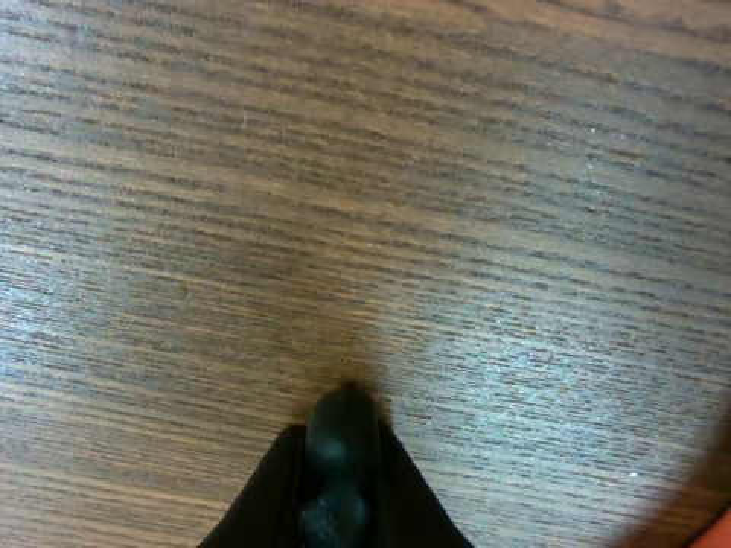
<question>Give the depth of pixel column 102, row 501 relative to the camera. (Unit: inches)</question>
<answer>The z-distance from the camera to pixel column 102, row 501 is 3.9 inches.</answer>
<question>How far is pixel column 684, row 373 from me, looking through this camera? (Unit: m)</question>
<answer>Along the camera's viewing axis, pixel column 684, row 373 is 0.093 metres out.</answer>
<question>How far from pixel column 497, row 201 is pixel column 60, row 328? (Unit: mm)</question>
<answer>A string stretched from pixel column 60, row 328 to pixel column 497, row 201 would measure 75 millimetres.</answer>
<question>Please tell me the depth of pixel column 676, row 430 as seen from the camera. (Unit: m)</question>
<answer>From the viewpoint of this photo, pixel column 676, row 430 is 0.099 metres away.</answer>
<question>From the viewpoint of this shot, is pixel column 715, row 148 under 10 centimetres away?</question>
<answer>Yes</answer>
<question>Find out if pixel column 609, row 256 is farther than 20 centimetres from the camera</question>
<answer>No</answer>
